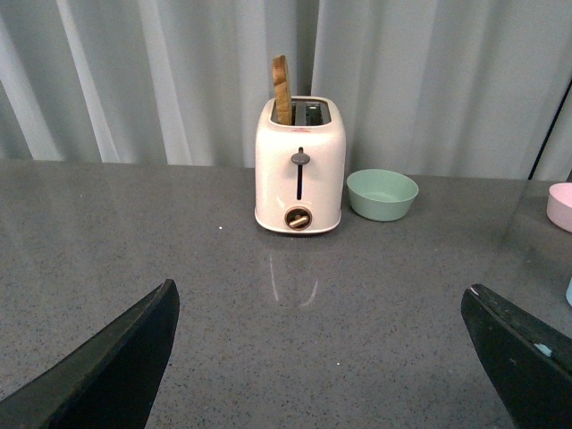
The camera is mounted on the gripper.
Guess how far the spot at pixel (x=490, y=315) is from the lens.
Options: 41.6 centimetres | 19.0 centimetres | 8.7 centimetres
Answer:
8.7 centimetres
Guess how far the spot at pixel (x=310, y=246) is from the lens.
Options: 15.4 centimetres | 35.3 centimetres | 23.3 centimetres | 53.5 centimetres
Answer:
53.5 centimetres
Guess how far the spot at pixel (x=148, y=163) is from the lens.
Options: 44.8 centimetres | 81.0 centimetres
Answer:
81.0 centimetres
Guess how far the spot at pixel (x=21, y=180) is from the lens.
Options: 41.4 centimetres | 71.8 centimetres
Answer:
71.8 centimetres
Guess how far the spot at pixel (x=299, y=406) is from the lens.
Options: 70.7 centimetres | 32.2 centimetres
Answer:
32.2 centimetres
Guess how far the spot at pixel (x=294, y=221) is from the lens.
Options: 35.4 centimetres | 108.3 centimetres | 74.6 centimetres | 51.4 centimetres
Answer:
51.4 centimetres
